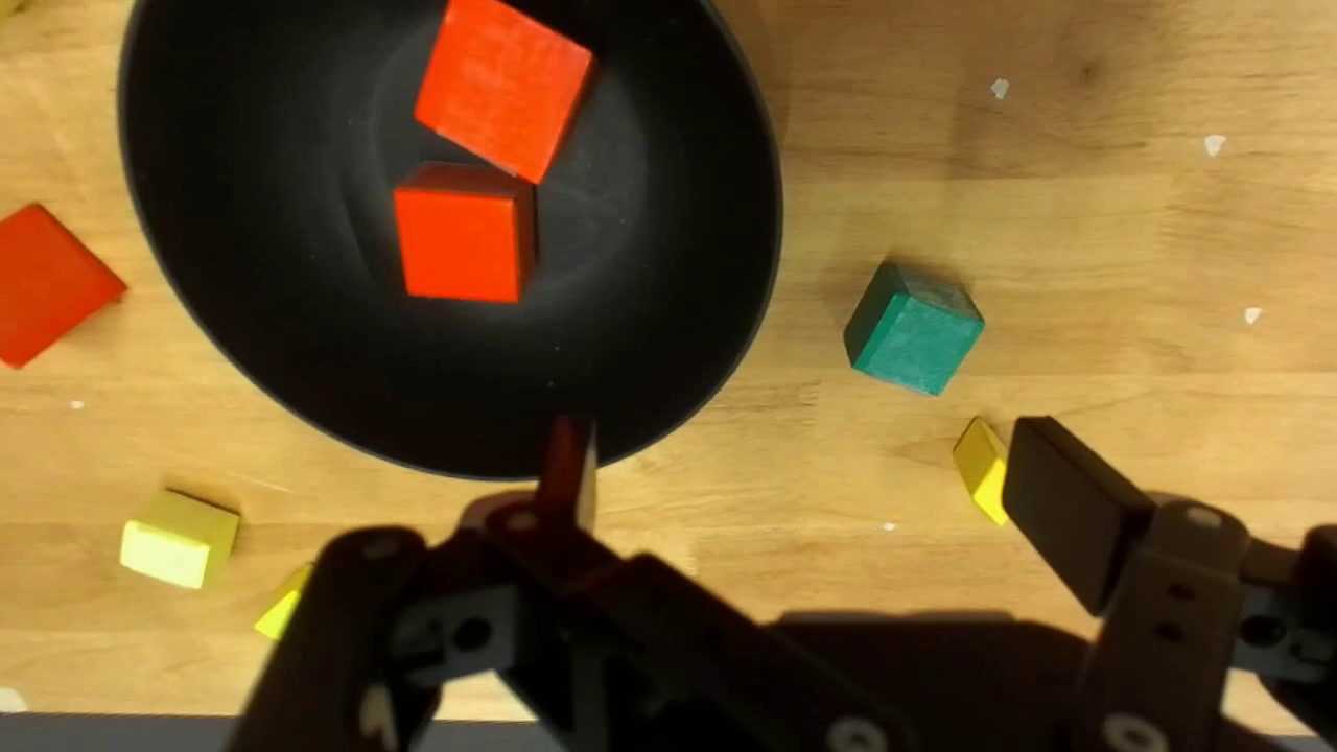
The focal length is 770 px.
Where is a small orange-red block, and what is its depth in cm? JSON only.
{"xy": [462, 202], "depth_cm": 23.2}
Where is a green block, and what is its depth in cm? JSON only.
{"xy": [916, 325], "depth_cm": 25.6}
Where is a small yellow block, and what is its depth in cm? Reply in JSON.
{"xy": [179, 536], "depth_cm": 32.2}
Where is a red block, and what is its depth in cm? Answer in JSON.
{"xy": [508, 69], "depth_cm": 20.6}
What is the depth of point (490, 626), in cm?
11.4
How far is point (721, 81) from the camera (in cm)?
19.4
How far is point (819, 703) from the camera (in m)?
0.071
